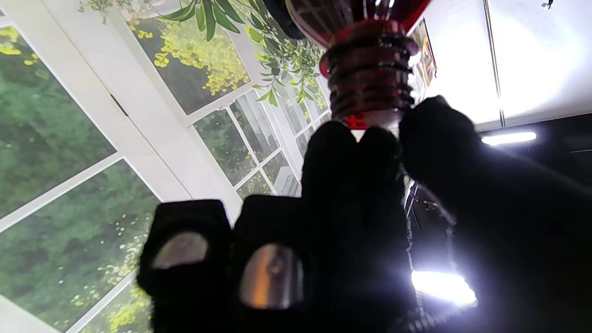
Tell me the distance from the viewpoint to the spot at (62, 68).

35.4 cm

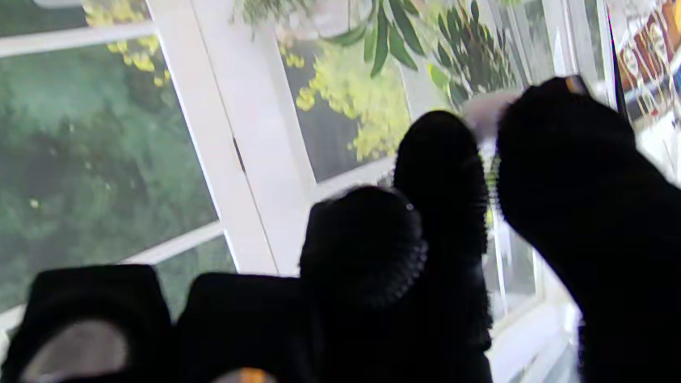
Tell me the distance from the viewpoint to the spot at (98, 62).

38.6 cm

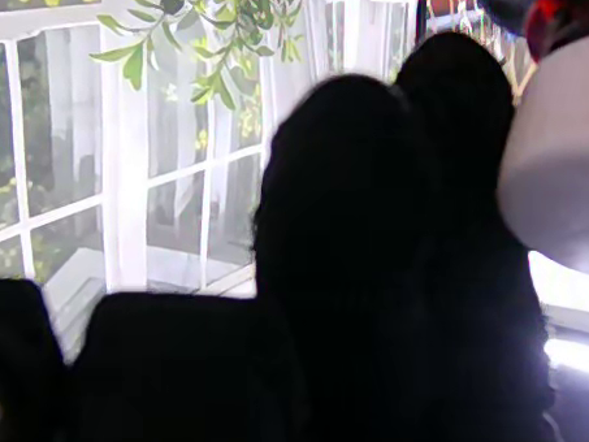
Tell me the distance from the viewpoint to the spot at (405, 378).

9.5 cm

